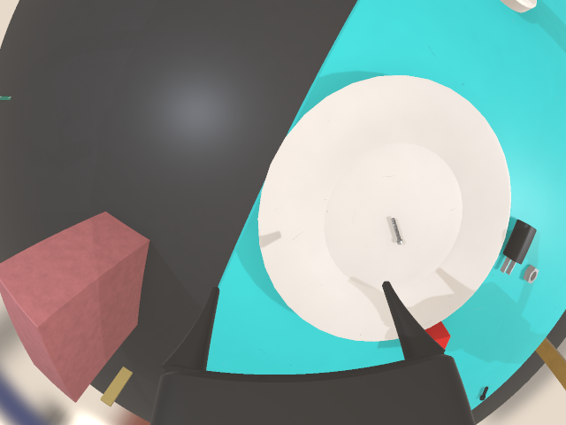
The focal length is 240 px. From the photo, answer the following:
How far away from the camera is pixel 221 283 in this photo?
200mm

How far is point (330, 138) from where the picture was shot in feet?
0.478

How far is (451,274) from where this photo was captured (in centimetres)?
16.9

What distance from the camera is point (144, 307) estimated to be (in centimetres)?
143.8

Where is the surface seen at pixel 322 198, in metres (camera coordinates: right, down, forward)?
(0.028, -0.010, 0.165)

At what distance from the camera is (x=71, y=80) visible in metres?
1.006

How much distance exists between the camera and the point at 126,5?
33.58 inches

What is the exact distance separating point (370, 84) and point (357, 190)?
0.074 meters

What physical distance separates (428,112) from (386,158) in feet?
0.153

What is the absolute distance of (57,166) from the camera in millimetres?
1196

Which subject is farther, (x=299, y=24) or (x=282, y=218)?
(x=299, y=24)

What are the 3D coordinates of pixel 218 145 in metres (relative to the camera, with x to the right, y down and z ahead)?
(-0.307, -0.320, 1.080)

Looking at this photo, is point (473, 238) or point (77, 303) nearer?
point (473, 238)

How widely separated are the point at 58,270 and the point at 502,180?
132.5 cm

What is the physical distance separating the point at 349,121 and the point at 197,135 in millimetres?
1088

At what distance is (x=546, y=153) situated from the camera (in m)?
0.134

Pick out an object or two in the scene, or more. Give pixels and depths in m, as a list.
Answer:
- nut (529, 273): 0.164 m
- plate (372, 181): 0.160 m
- charger (517, 245): 0.147 m
- bolt (396, 231): 0.165 m

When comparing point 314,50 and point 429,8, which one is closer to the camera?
point 429,8
